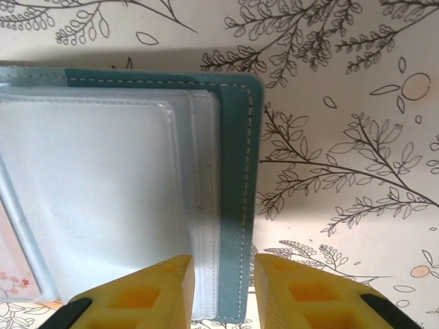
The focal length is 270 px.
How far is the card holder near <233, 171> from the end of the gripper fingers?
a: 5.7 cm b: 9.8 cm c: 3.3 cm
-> c
